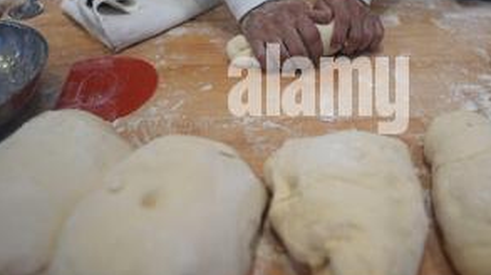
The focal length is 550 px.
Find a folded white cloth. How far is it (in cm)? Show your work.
Position in the image: (134, 5)
Edge pixels: (62, 9), (217, 0)
Size in pixels = √((217 − 62)² + (9 − 0)²) = 155 px
Actual size ≈ 28.0 cm
Depth = focal length × actual size / size in pixels = 550 × 28.0 / 155 = 99.4 cm
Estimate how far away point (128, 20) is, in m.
0.963
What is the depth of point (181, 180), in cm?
61.5
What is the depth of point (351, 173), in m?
0.650
